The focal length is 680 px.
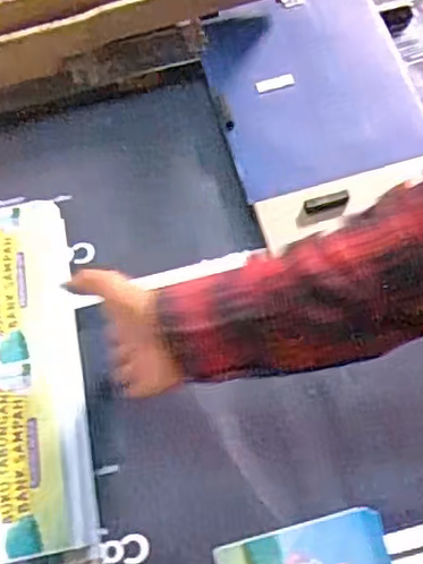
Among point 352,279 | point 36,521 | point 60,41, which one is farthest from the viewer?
point 60,41

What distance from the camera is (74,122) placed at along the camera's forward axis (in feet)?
2.528

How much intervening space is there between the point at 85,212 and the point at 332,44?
1.113ft

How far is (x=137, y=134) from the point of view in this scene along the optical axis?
75.2 centimetres

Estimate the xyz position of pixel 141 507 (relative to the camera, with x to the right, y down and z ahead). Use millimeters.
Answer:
(-60, 195, 609)

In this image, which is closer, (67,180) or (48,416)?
(48,416)

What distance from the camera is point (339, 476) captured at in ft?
2.044

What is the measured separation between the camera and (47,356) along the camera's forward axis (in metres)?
0.607

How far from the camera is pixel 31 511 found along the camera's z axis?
55.4 centimetres

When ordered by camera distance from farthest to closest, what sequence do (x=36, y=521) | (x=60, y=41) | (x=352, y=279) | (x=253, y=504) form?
(x=60, y=41) → (x=253, y=504) → (x=36, y=521) → (x=352, y=279)

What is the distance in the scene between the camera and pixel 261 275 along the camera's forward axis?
18.44 inches

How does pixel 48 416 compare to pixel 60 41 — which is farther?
pixel 60 41

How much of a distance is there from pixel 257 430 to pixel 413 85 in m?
0.428

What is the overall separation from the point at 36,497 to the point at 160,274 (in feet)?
0.766

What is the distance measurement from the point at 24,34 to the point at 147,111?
0.150 metres

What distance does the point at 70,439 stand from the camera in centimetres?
58.2

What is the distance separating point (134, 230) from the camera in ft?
2.336

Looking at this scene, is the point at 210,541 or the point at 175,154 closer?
the point at 210,541

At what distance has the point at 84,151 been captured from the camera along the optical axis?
75.5 centimetres

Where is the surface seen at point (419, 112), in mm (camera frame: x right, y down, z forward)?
(235, -192, 755)

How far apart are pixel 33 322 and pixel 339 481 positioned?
30.8 cm

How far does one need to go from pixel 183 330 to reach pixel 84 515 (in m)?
0.190

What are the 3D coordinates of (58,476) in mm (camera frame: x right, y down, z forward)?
(-123, 156, 567)
